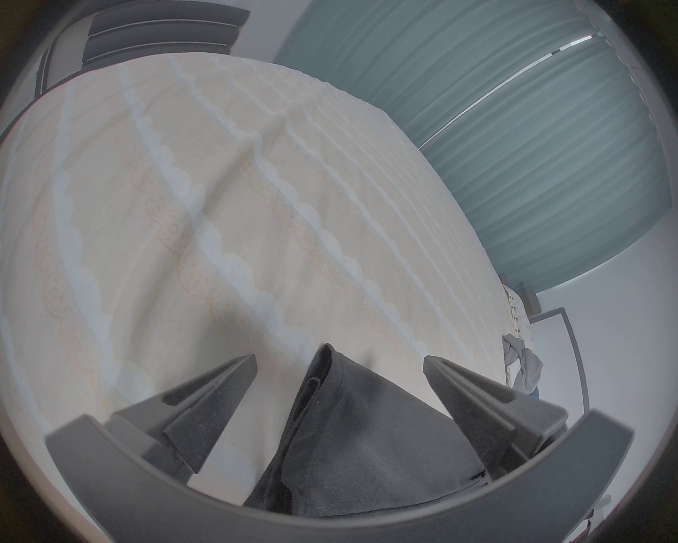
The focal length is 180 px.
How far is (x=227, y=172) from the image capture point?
0.366 feet

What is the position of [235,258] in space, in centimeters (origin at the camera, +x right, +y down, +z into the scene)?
(-5.9, -0.8, 9.9)

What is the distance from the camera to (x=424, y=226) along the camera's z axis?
313 millimetres

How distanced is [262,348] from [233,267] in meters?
0.048

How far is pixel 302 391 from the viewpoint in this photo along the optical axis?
3.61 inches

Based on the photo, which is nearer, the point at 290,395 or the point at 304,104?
the point at 290,395

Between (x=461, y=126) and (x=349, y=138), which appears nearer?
(x=349, y=138)

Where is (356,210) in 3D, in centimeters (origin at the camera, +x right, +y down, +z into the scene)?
(2.1, -6.7, 19.3)

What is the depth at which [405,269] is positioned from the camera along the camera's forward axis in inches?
8.29

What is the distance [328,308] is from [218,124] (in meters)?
0.193

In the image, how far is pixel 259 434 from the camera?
7.0cm

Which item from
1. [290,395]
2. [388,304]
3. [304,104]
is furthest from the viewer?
[304,104]

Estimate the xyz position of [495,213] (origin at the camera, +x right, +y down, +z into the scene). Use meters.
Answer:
(1.219, -0.446, 1.097)

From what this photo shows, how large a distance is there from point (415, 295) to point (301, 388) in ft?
0.531

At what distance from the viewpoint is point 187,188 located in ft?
0.295

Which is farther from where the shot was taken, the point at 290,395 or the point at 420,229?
the point at 420,229

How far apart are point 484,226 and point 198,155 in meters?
1.701

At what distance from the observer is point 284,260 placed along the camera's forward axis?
0.389ft

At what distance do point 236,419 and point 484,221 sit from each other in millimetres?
1707

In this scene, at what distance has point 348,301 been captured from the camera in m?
0.139

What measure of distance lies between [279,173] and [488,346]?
1.736 feet

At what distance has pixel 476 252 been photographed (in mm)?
683

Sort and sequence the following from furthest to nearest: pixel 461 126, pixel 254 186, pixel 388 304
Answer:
pixel 461 126
pixel 388 304
pixel 254 186
